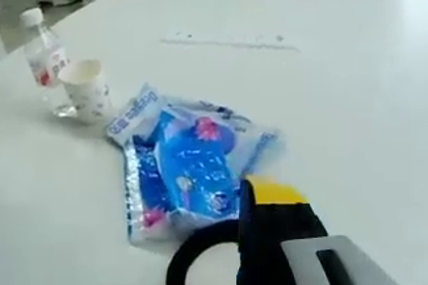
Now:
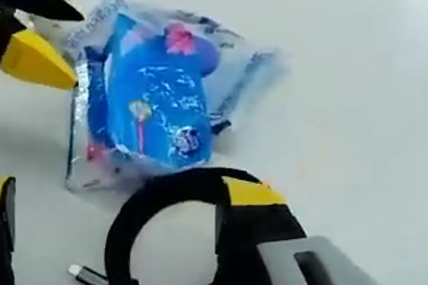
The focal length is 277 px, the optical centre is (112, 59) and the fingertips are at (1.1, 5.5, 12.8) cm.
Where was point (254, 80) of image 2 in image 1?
[262, 156]
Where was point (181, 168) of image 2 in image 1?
[218, 220]
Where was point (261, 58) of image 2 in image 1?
[267, 138]
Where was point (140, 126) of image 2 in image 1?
[186, 195]
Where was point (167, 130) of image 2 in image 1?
[205, 196]
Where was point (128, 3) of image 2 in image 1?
[158, 95]
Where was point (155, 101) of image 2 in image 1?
[194, 176]
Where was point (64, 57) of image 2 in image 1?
[110, 141]
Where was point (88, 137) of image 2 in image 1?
[143, 205]
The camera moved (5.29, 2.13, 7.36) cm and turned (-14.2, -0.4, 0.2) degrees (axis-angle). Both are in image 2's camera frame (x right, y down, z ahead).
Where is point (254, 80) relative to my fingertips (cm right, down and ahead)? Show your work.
Match in image 1: (262, 156)
Lens distortion: too large to triangulate
Depth by eye ~ 18.7 cm
Right of the camera ~ 10.6 cm
Down from the camera ~ 1.6 cm
Offset = (right, down, depth) - fingertips = (10.6, 1.6, 18.7) - (1.1, 5.5, 12.8) = (9.5, -3.9, 5.9) cm
If I closed now, would that point be between the fingertips? no
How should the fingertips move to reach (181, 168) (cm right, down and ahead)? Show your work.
Match in image 1: (218, 220)
Lens distortion: too large to triangulate
Depth by eye ~ 15.3 cm
Right of the camera ~ 4.1 cm
Down from the camera ~ 6.5 cm
Offset = (right, down, depth) - fingertips = (4.1, 6.5, 15.3) - (1.1, 5.5, 12.8) = (3.0, 1.0, 2.5) cm
If I closed now, would that point be between the fingertips? no
